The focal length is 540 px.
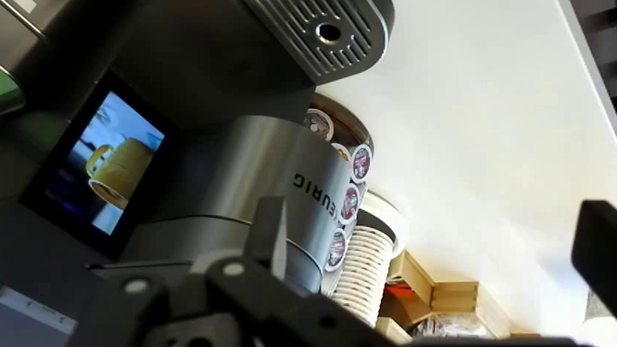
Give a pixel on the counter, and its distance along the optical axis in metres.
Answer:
(470, 77), 0.596 metres

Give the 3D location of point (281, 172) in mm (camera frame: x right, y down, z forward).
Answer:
(-19, -1, 388)

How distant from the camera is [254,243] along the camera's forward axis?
0.432ft

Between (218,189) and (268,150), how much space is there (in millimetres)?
46

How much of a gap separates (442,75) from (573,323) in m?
0.674

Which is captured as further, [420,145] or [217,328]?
[420,145]

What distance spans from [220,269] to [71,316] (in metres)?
0.527

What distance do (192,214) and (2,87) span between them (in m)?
0.243

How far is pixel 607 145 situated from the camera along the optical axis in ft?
2.069

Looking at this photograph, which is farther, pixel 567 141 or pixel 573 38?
pixel 567 141

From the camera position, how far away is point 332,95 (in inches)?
26.92

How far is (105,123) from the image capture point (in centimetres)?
40.7

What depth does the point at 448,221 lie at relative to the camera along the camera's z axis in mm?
849

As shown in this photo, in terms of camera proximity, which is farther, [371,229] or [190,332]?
[371,229]

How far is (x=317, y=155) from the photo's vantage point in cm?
40.7

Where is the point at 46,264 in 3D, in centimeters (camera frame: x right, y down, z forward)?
(-21.3, 7.4, 44.9)

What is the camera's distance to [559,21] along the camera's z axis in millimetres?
509

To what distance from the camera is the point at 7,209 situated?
1.212 feet
